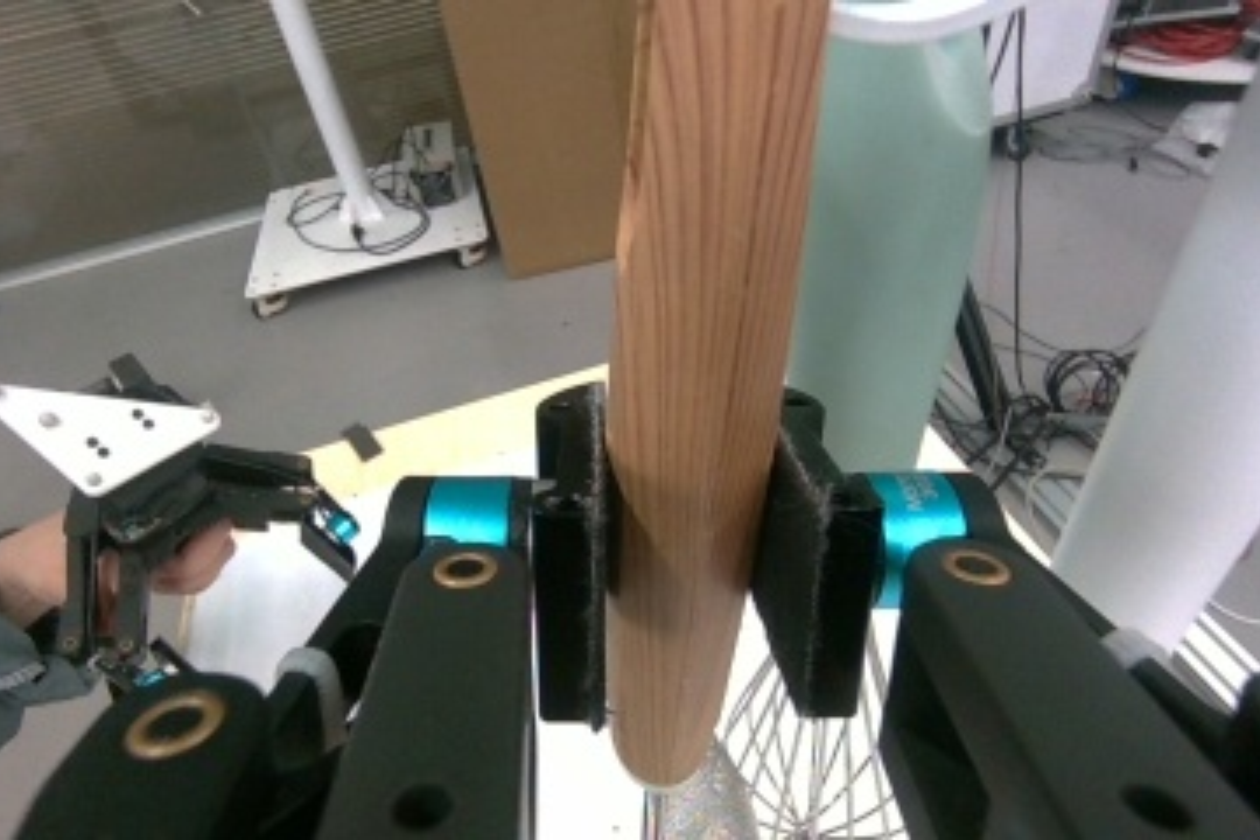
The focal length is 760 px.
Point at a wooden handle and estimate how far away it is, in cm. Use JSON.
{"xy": [726, 85], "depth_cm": 6.6}
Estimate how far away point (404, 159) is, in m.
2.271
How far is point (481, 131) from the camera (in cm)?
179.3
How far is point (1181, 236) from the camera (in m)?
1.752
